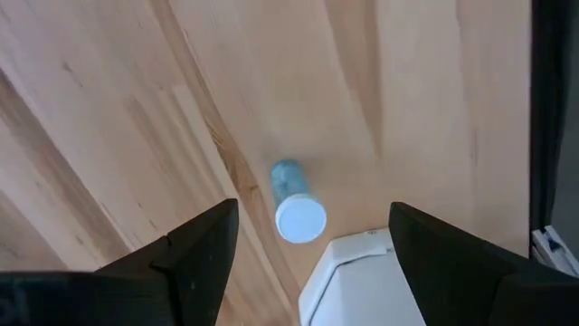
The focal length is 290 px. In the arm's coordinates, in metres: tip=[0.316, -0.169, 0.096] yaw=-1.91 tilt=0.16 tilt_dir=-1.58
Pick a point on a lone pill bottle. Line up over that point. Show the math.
Lone pill bottle: at (294, 201)
Going straight down, the gripper lands at: (284, 150)
Gap right in the picture: about -0.003 m
Gap up in the picture: about -0.013 m
Picture right, in the arm's axes = (cos(yaw), sin(yaw)) = (cos(-1.91), sin(-1.91)) = (-0.333, -0.943)
Picture up, in the arm's axes = (-sin(yaw), cos(yaw)) = (0.943, -0.333)
Move = gap right * picture right + gap up * picture up = -0.003 * (-0.333, -0.943) + (-0.013) * (0.943, -0.333) = (-0.011, 0.007) m
Goal = tip + move = (0.316, -0.169) + (-0.011, 0.007) = (0.305, -0.162) m
Distance to move = sqrt((-0.011)^2 + 0.007^2) = 0.013 m
Lined up before the move (within 0.02 m)? 0.013 < 0.02, so yes
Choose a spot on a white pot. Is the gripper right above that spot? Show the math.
White pot: at (362, 281)
Going straight down, the gripper lands at: (284, 150)
Gap right in the picture: about 0.051 m
Gap up in the picture: about -0.089 m
Picture right, in the arm's axes = (cos(yaw), sin(yaw)) = (cos(-1.91), sin(-1.91)) = (-0.333, -0.943)
Picture up, in the arm's axes = (-sin(yaw), cos(yaw)) = (0.943, -0.333)
Move = gap right * picture right + gap up * picture up = 0.051 * (-0.333, -0.943) + (-0.089) * (0.943, -0.333) = (-0.101, -0.018) m
Goal = tip + move = (0.316, -0.169) + (-0.101, -0.018) = (0.215, -0.187) m
Distance to move = sqrt((-0.101)^2 + (-0.018)^2) = 0.103 m
Lined up (within 0.02 m)? 0.103 >= 0.02, so no
